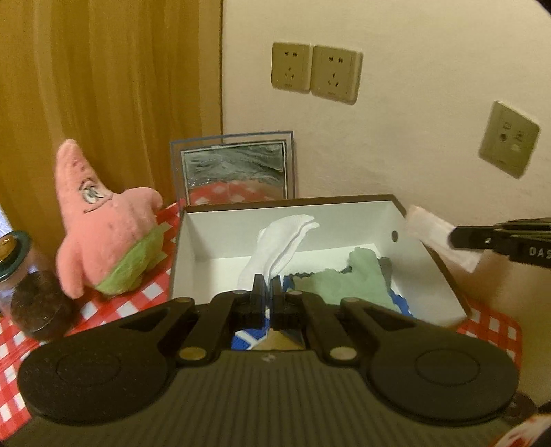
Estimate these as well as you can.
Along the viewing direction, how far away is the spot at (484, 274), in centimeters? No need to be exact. The distance from the camera to the spot at (484, 274) is 34cm.
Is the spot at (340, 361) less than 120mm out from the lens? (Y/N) Y.
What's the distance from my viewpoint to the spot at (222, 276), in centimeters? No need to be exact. Relative to the camera, the spot at (222, 276) sits at a depth of 41cm.
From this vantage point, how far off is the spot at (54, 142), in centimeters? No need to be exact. Relative to the camera, the spot at (54, 142) sits at a depth of 28cm.
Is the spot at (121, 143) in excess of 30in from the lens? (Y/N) N.
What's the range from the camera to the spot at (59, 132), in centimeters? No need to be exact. From the lens, the spot at (59, 132) is about 28cm away.
